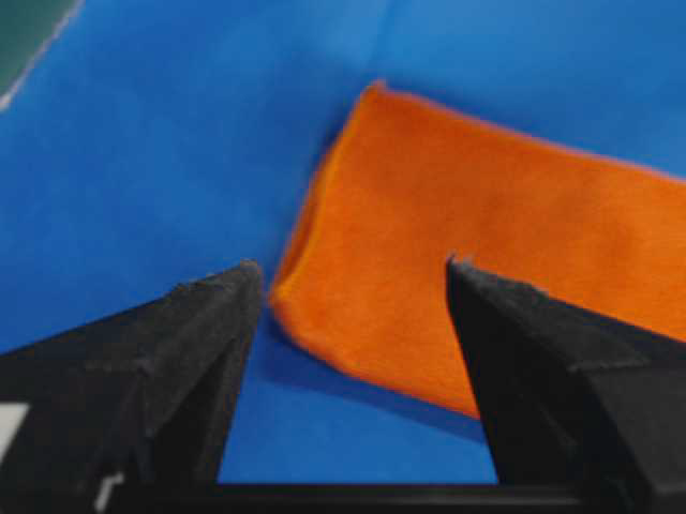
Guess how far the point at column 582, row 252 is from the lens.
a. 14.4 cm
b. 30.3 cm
b
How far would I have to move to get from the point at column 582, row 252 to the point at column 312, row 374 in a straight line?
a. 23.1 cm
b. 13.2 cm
b
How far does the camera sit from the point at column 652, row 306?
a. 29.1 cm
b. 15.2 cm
a
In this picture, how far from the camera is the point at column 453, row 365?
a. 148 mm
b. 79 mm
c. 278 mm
c
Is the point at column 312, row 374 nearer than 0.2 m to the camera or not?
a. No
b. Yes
a
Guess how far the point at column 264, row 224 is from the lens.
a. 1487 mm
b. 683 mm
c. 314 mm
c
